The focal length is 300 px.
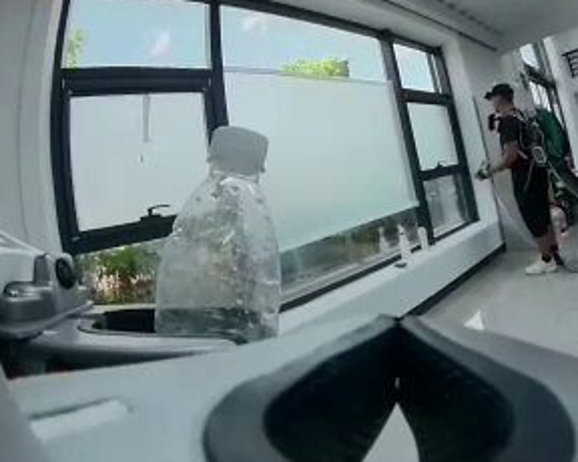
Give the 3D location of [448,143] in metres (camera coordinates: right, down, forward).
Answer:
(1.705, -0.931, 2.875)

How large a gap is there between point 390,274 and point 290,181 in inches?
38.58

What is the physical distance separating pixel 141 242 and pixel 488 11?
399.0cm

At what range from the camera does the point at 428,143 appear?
2.728 m

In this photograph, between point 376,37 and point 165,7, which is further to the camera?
point 376,37

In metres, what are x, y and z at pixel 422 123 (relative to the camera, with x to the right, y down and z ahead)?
(1.307, -1.075, 2.704)

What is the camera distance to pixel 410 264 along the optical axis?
7.374ft

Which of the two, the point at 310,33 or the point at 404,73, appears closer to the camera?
the point at 310,33

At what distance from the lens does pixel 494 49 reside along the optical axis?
114.55 inches

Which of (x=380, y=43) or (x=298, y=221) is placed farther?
(x=380, y=43)

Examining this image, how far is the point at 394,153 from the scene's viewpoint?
2.532 metres

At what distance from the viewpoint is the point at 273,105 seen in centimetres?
205.4

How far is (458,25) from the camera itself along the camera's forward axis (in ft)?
8.008

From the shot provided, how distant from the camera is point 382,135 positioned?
2467mm

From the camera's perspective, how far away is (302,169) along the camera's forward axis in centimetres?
215.4

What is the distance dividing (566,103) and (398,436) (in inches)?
193.15

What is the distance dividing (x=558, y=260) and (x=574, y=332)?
105.5cm
